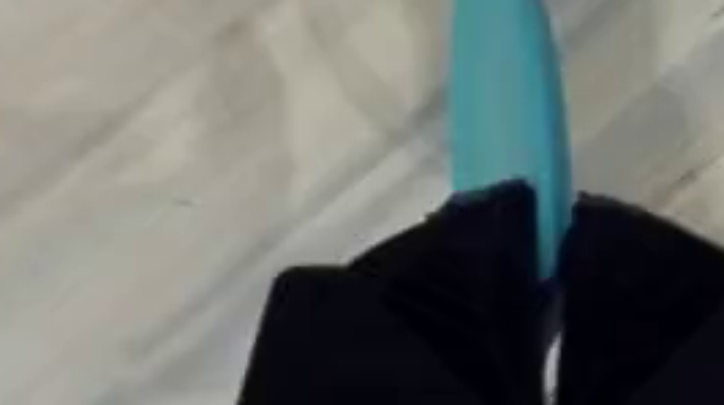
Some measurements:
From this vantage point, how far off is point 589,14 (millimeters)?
About 470 millimeters from the camera.
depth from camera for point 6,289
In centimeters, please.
49.3 centimeters or so.
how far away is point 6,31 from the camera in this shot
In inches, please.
It's 18.5 inches away.
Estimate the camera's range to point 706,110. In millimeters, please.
Point 706,110 sits about 479 millimeters away.
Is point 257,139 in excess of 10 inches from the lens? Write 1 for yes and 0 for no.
1
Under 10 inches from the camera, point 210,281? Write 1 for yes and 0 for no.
0
